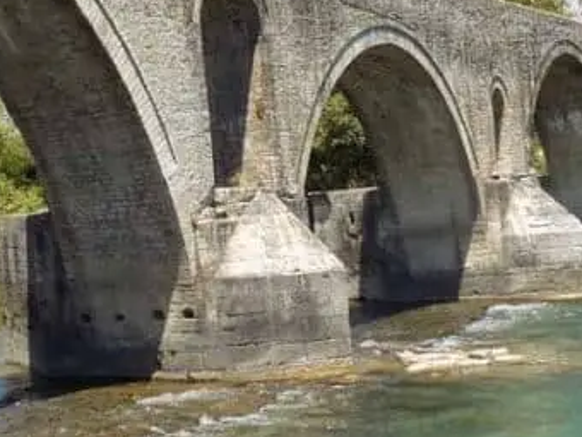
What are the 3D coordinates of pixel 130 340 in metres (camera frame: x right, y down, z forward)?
(-2.00, 1.52, 17.82)

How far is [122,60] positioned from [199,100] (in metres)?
1.78

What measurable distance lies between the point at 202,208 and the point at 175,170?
706 millimetres

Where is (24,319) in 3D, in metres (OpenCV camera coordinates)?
(-3.64, 1.38, 19.37)

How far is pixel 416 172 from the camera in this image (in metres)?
28.5

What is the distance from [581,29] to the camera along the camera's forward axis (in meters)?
34.7

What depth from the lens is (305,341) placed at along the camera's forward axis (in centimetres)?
1787

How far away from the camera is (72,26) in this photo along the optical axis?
16106mm

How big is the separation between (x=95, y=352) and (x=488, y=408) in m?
5.48

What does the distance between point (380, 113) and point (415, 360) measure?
995 cm

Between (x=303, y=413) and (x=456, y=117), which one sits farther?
(x=456, y=117)

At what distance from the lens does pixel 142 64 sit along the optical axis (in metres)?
16.9

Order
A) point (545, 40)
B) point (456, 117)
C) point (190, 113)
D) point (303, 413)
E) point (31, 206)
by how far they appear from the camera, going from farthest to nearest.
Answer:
point (31, 206), point (545, 40), point (456, 117), point (190, 113), point (303, 413)

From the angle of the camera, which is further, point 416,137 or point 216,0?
point 416,137

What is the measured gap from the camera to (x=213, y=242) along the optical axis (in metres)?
17.6

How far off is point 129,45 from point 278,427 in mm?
5082

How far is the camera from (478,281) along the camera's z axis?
27954mm

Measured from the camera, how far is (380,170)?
2869cm

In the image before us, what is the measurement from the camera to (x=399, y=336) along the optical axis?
22055mm

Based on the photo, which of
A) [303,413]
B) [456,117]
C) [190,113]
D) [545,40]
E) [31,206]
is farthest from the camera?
[31,206]

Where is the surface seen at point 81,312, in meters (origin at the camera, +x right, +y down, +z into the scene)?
(-2.69, 1.21, 18.23)

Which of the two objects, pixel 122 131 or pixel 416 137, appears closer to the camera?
pixel 122 131

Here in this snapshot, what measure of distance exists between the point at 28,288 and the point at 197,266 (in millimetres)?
2867
